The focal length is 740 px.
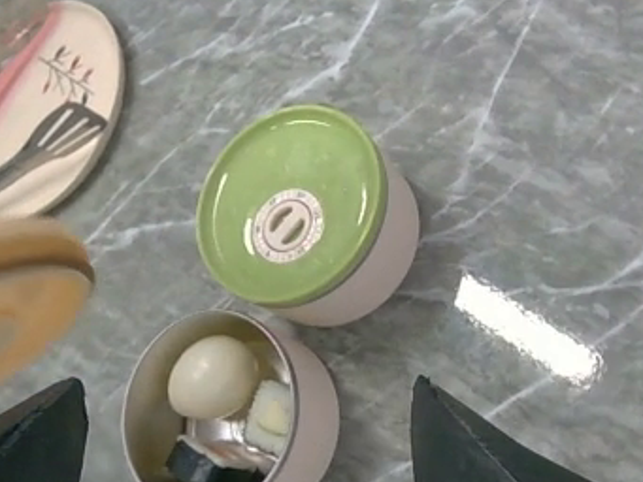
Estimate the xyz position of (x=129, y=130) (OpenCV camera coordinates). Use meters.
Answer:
(-0.153, -0.087, 0.589)

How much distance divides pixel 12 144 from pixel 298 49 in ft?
0.92

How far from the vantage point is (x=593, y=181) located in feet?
1.35

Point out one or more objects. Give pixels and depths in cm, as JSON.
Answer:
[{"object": "whitish ball", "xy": [215, 375], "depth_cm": 42.7}, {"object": "green lid", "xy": [295, 208], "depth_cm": 40.9}]

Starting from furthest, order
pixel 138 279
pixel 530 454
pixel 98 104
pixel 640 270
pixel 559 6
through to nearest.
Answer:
pixel 98 104
pixel 138 279
pixel 559 6
pixel 640 270
pixel 530 454

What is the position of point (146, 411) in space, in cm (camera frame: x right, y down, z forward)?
(-10.5, 10.2, 43.1)

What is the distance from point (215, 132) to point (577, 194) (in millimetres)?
259

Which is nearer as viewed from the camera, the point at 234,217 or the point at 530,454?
the point at 530,454

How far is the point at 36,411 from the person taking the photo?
0.12m

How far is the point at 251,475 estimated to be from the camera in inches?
16.66

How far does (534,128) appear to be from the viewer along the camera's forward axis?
0.44 m

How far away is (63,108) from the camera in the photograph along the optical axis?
1.794 ft

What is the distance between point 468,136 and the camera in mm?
454

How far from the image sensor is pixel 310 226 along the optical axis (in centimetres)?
40.1

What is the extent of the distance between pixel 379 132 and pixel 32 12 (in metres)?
0.38

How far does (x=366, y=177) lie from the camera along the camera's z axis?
389 mm

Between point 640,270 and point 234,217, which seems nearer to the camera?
point 640,270

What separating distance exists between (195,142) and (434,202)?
19.7 cm
